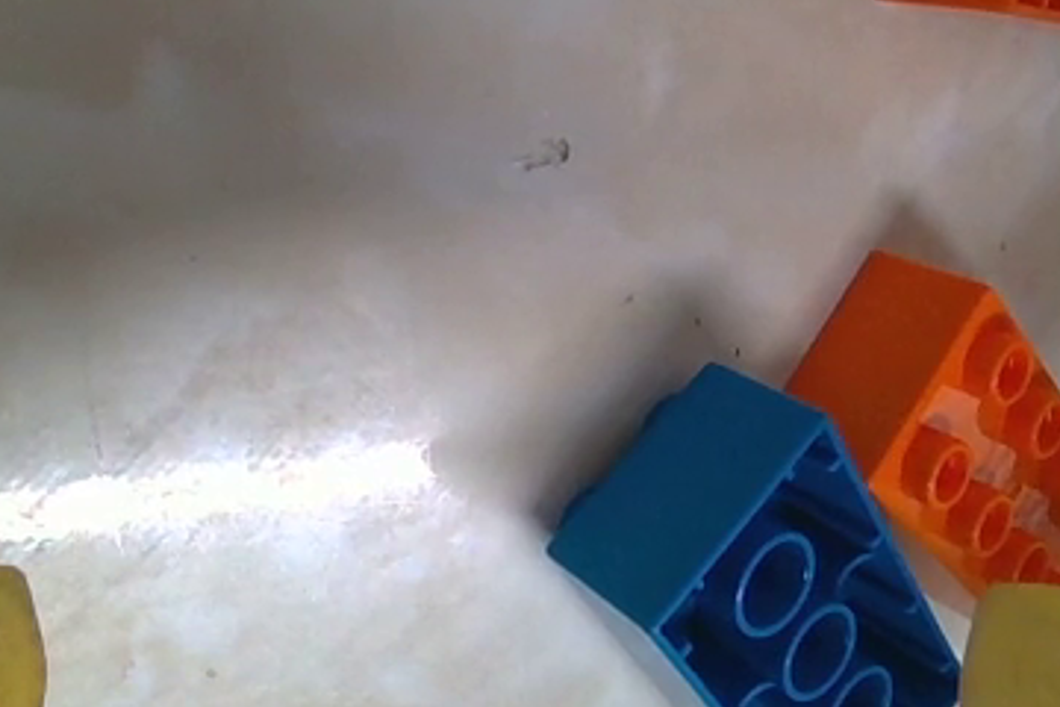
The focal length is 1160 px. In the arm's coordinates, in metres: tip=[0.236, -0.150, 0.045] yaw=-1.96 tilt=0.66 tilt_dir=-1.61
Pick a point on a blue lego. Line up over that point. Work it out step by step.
Blue lego: at (734, 537)
Spot straight below the gripper: (313, 477)
Offset right in the image ≈ 0.037 m
Offset up in the image ≈ -0.009 m
Image right, in the arm's axes = (cos(yaw), sin(yaw)) = (cos(-1.96), sin(-1.96)) = (-0.379, -0.925)
Image up, in the arm's axes = (-sin(yaw), cos(yaw)) = (0.925, -0.379)
Move = offset right * image right + offset up * image up = 0.037 * (-0.379, -0.925) + (-0.009) * (0.925, -0.379) = (-0.022, -0.031) m
Target = tip + move = (0.236, -0.150) + (-0.022, -0.031) = (0.214, -0.181) m
Length of the move = sqrt((-0.022)^2 + (-0.031)^2) = 0.038 m
Lined up before the move (within 0.02 m)? 0.038 >= 0.02, so no
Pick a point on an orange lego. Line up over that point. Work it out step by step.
Orange lego: at (964, 434)
Spot straight below the gripper: (313, 477)
Offset right in the image ≈ 0.088 m
Offset up in the image ≈ -0.012 m, after correcting for the viewing angle (in raw pixels, the point is above the landing spot)
Image right, in the arm's axes = (cos(yaw), sin(yaw)) = (cos(-1.96), sin(-1.96)) = (-0.379, -0.925)
Image up, in the arm's axes = (-sin(yaw), cos(yaw)) = (0.925, -0.379)
Move = offset right * image right + offset up * image up = 0.088 * (-0.379, -0.925) + (-0.012) * (0.925, -0.379) = (-0.044, -0.077) m
Target = tip + move = (0.236, -0.150) + (-0.044, -0.077) = (0.192, -0.227) m
Length of the move = sqrt((-0.044)^2 + (-0.077)^2) = 0.089 m
Lined up before the move (within 0.02 m)? 0.089 >= 0.02, so no
